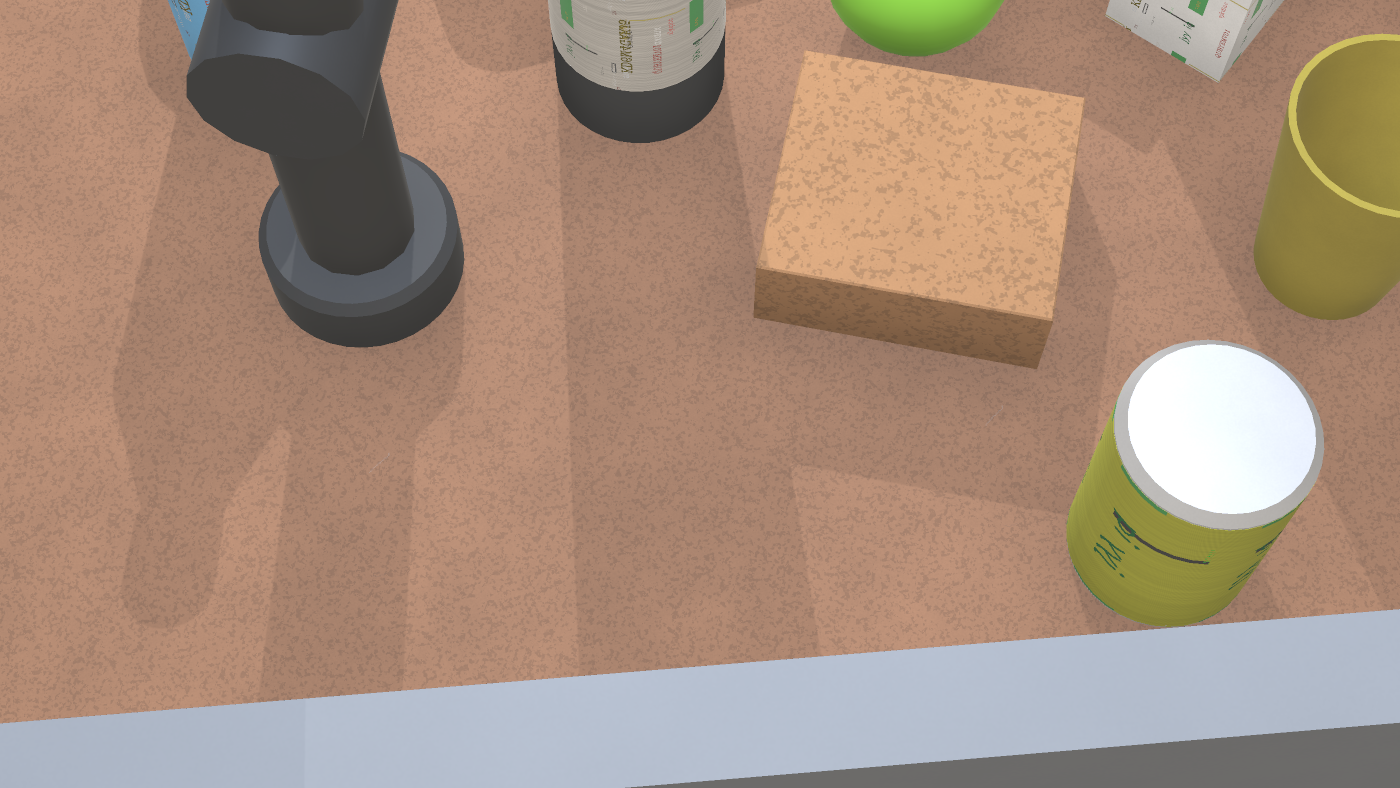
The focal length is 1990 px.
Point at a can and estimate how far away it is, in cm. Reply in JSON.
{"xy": [1192, 481], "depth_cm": 69.1}
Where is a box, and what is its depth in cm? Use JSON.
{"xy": [920, 209], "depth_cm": 81.6}
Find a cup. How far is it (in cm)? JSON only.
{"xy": [1359, 151], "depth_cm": 83.5}
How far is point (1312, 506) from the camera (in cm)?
80.7
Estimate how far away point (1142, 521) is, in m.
0.71
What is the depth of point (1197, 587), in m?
0.74
